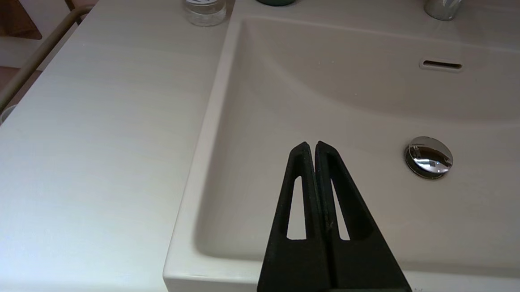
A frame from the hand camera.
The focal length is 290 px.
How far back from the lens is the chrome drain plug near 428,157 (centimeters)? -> About 43.0 cm.
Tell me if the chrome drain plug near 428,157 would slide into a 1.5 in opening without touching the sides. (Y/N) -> N.
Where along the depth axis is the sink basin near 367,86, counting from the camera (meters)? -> About 0.445 m.
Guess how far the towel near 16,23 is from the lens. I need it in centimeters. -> About 57.9 cm.
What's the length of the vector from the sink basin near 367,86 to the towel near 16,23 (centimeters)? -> About 69.9 cm.
